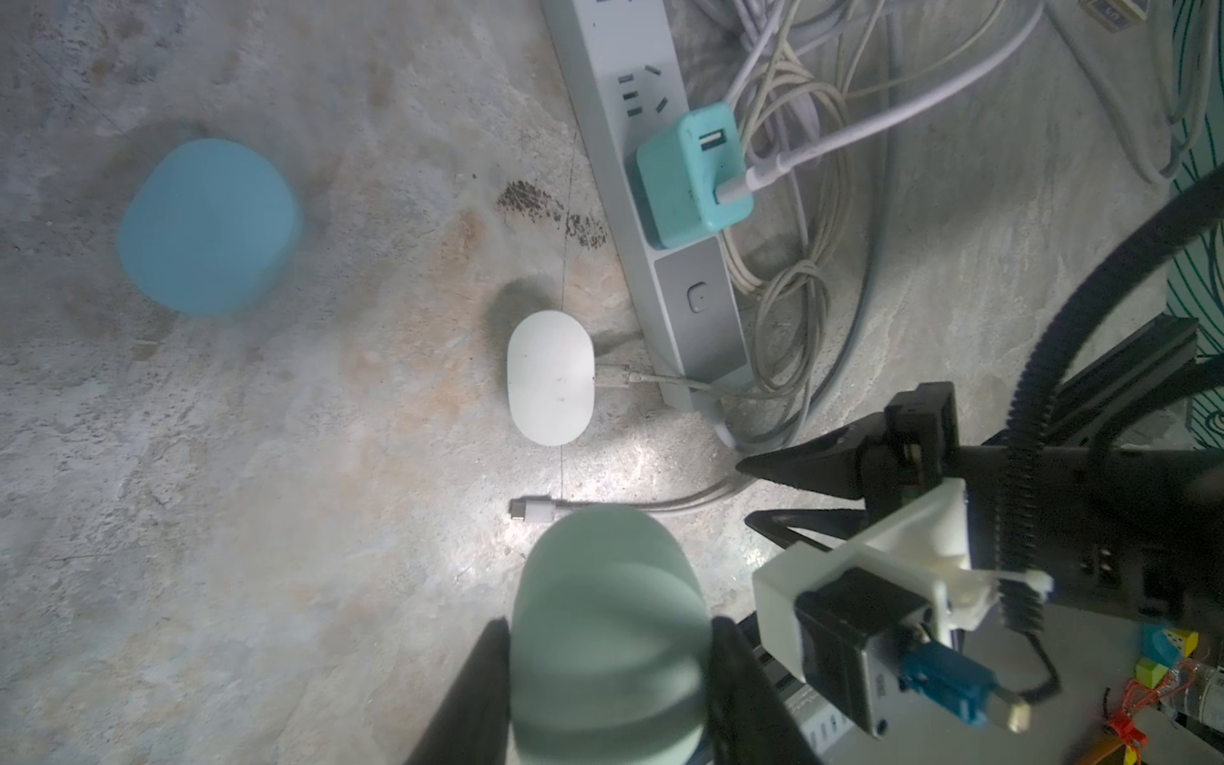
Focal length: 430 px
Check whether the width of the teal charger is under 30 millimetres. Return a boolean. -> False
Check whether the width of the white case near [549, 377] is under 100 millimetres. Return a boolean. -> True
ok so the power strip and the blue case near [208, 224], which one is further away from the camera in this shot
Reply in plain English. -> The power strip is the farther one.
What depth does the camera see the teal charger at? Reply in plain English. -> 159 millimetres or so.
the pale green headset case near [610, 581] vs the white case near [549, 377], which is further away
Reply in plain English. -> The white case, by depth.
